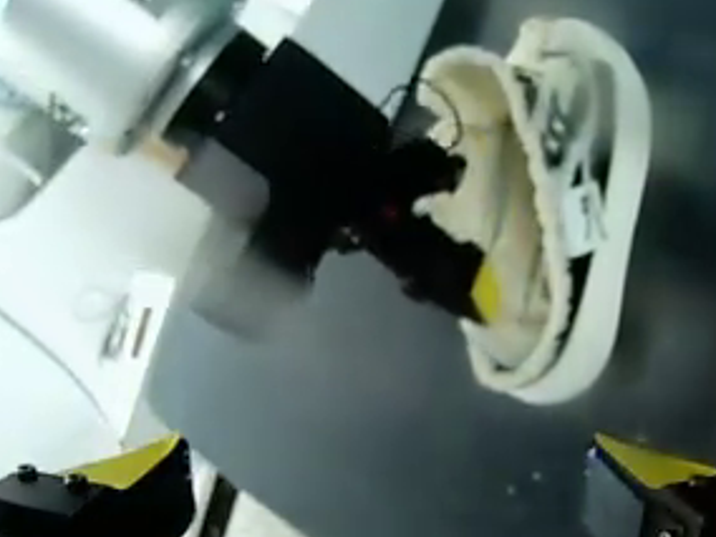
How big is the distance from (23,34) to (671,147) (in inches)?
13.54

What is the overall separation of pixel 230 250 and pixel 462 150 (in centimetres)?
16.6

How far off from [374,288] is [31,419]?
1.420 metres

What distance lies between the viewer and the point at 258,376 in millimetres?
535

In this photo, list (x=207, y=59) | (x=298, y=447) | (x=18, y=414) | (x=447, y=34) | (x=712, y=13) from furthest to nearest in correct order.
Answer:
1. (x=18, y=414)
2. (x=447, y=34)
3. (x=298, y=447)
4. (x=712, y=13)
5. (x=207, y=59)

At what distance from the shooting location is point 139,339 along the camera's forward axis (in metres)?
1.278

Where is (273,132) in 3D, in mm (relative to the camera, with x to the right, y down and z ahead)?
(-33, -52, 198)

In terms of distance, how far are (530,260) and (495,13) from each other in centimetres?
30.9

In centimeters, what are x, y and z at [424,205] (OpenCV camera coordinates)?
(3.8, -3.6, 30.5)

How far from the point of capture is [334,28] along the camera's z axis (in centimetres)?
48.1

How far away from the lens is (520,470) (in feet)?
0.928

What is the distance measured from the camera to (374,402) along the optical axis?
15.59 inches

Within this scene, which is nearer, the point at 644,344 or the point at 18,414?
the point at 644,344

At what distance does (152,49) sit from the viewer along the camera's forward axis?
0.169 m

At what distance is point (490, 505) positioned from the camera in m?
0.288

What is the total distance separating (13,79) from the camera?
17.6 cm

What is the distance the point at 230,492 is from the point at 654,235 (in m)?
1.803

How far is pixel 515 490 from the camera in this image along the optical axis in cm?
28.0

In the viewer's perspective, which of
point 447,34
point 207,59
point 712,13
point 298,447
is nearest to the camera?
point 207,59

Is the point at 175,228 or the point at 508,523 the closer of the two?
the point at 508,523

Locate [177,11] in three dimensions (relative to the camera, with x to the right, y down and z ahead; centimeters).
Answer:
(-6.6, -9.2, 16.9)

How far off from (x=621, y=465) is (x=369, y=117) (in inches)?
6.92
